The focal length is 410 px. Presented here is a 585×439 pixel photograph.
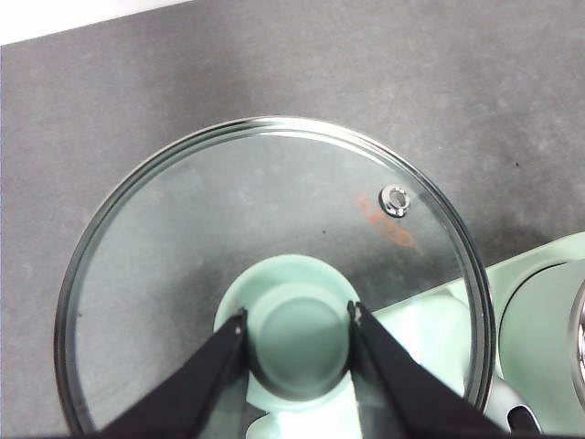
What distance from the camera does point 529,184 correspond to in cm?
43.9

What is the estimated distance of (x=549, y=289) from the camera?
0.313 metres

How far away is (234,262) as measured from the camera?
38.8 centimetres

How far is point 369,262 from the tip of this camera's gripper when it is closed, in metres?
0.282

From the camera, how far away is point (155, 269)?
1.240 ft

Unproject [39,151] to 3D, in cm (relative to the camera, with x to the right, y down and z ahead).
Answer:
(-24.8, -6.6, 39.8)

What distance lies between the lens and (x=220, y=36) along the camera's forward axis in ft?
1.478

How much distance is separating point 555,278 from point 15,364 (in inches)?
17.39

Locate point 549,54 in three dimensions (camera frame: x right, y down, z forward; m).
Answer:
(0.291, -0.193, 0.484)

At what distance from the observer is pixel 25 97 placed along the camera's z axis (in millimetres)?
410

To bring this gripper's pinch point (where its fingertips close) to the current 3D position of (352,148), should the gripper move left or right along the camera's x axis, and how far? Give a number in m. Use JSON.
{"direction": "right", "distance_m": 0.021}

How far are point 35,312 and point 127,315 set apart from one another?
0.078m

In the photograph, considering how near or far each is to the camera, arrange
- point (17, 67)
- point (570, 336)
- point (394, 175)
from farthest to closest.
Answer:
1. point (17, 67)
2. point (570, 336)
3. point (394, 175)

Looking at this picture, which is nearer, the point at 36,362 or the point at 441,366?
the point at 441,366

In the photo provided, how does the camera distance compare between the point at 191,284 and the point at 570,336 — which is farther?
the point at 191,284

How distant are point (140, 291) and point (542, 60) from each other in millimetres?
502

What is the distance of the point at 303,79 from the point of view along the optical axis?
17.60 inches

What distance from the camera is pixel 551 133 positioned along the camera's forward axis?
0.457m

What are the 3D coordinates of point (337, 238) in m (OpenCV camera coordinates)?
(0.037, 0.018, 0.403)

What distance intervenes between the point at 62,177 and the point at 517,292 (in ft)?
1.371

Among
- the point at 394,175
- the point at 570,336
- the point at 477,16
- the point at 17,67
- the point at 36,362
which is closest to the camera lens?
the point at 394,175

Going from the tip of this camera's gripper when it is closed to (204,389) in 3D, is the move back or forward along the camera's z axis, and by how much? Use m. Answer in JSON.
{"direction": "back", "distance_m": 0.043}

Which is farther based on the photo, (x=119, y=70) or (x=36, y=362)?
(x=119, y=70)

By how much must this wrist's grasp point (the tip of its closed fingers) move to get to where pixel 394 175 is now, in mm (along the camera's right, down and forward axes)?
(39, -49, 53)

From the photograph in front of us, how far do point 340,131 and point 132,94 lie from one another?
0.325m

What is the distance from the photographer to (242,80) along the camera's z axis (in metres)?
0.439

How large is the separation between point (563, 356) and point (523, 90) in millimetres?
322
